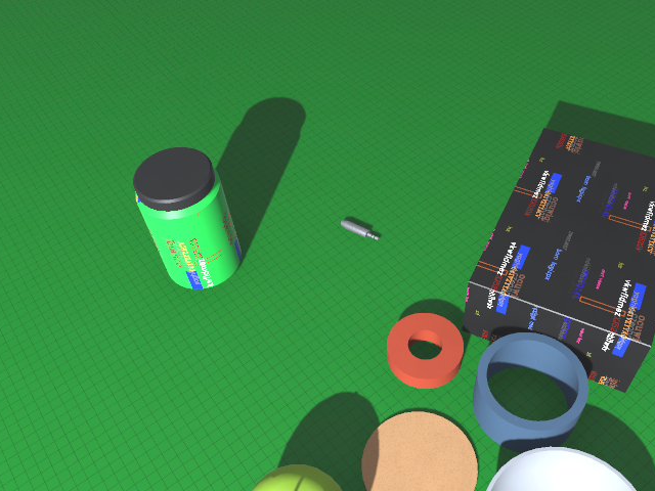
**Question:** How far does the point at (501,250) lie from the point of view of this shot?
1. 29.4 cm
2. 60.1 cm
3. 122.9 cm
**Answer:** 2.

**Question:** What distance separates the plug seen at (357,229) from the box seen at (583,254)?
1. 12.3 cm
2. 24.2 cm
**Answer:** 2.

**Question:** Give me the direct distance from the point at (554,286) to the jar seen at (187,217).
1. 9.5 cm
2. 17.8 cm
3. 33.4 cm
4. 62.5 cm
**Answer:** 3.

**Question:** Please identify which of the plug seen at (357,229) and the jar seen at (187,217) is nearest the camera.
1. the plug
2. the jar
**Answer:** 2.

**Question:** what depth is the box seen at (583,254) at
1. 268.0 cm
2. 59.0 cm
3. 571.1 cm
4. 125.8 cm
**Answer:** 2.

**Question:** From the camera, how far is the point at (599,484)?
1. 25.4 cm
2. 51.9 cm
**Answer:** 2.

